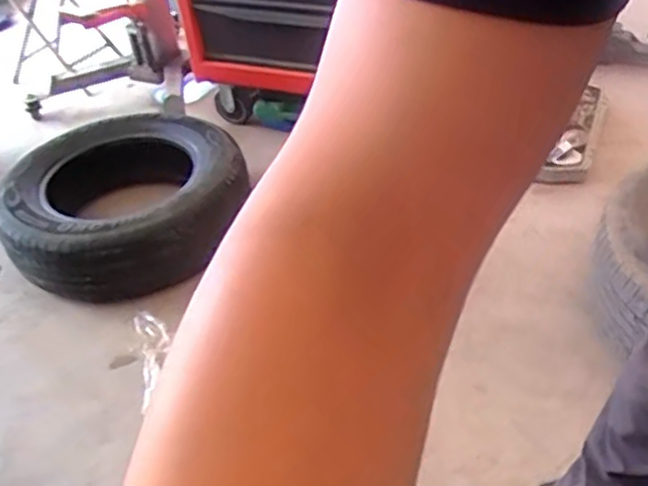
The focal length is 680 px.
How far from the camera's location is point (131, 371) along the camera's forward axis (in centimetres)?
138.2

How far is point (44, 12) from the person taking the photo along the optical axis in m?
2.433

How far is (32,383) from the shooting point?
137.2 cm

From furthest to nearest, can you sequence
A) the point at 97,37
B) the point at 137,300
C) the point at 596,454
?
the point at 97,37, the point at 137,300, the point at 596,454

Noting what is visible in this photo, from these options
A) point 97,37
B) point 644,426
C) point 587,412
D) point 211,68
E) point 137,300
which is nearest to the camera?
point 644,426

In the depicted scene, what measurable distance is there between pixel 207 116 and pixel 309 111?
189.1cm

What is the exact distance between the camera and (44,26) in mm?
2423

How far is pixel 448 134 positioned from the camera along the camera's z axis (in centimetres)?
22.3

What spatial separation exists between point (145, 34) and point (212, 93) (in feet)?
0.876

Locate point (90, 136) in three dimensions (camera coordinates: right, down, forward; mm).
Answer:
(-585, -267, 1739)

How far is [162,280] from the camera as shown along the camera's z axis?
150.9 centimetres

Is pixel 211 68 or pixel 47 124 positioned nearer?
pixel 211 68

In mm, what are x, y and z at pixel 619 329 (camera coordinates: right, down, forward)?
(538, 157, 1211)

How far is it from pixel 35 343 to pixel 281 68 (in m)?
1.010

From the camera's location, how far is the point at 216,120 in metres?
2.065

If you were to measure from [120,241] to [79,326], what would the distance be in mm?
215

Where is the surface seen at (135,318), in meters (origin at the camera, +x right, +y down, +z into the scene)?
(-0.398, 0.159, 1.460)

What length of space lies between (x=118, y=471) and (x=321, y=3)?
1465 millimetres

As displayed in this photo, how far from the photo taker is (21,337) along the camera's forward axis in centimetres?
148.3

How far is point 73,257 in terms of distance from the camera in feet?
4.761

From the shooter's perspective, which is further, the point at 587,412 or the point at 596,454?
the point at 587,412

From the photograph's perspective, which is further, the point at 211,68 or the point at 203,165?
the point at 211,68

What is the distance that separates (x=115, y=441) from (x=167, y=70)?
3.905 feet
